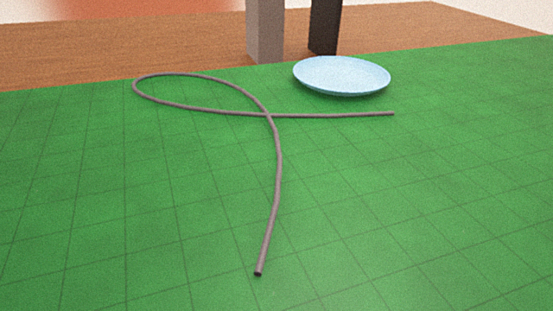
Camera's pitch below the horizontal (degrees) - 35 deg
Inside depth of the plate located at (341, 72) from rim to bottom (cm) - 1.2cm
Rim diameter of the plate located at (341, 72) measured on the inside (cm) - 15.0cm
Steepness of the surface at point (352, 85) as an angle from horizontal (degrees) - 0 deg
